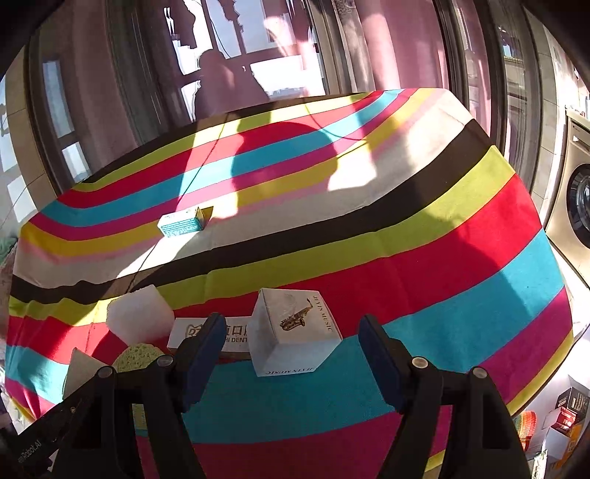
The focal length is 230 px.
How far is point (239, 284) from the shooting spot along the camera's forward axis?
0.207m

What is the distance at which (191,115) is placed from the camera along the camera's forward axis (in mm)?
485

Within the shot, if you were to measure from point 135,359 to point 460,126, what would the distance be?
0.411 metres

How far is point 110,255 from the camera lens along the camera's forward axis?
30.7cm

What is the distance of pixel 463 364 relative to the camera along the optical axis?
105 millimetres

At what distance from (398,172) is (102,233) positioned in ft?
1.697

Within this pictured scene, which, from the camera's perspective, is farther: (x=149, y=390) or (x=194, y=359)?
(x=194, y=359)

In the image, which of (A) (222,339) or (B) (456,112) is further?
(B) (456,112)

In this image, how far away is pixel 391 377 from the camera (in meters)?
0.068

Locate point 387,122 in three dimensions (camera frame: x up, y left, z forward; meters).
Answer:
(0.198, -0.145, 0.273)

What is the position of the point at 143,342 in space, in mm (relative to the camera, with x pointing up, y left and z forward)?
(-76, 128, 158)

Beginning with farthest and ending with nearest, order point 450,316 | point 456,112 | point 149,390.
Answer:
point 456,112 → point 450,316 → point 149,390

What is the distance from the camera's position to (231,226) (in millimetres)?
292

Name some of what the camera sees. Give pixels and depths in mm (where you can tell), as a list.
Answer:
- floor (558, 383)
- dental box (238, 333): 148 mm
- washing machine (575, 206)
- sponge (138, 356): 142 mm
- foam block (140, 321): 154 mm
- held box (79, 370)

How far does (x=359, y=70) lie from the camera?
517 millimetres

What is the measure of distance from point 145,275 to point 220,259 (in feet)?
0.373

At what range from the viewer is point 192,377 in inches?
2.68

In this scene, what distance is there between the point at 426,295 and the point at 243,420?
160 millimetres
